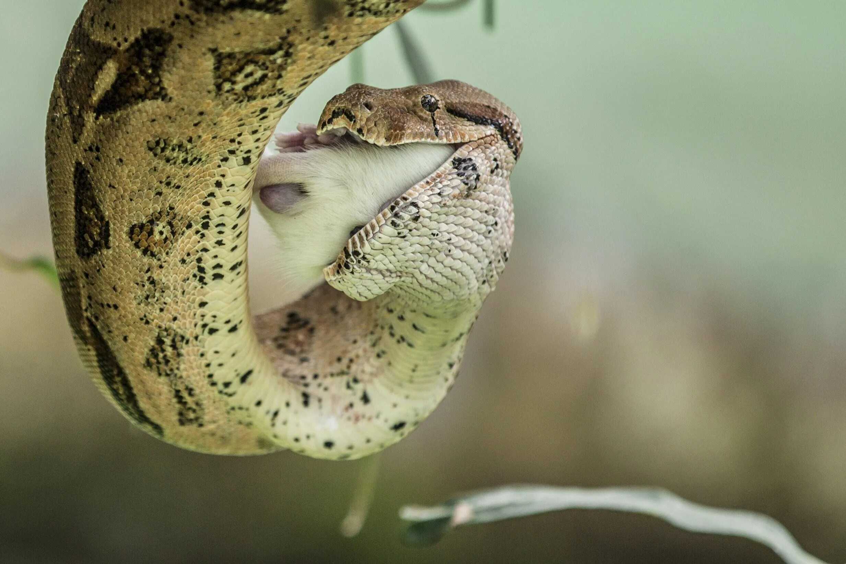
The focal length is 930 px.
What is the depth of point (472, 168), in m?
0.222
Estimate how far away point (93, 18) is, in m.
0.206
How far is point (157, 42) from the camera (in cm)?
19.8
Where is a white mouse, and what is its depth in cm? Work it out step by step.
Position in the image: (331, 195)
Edge pixels: (275, 237), (449, 145)
Span in pixels = sqrt((449 - 275)^2 + (237 - 145)^2) = 197 px
Real span: about 5.0 cm
Distance = focal length * real span / span in pixels = 930 * 5.0 / 197 = 23.6 cm
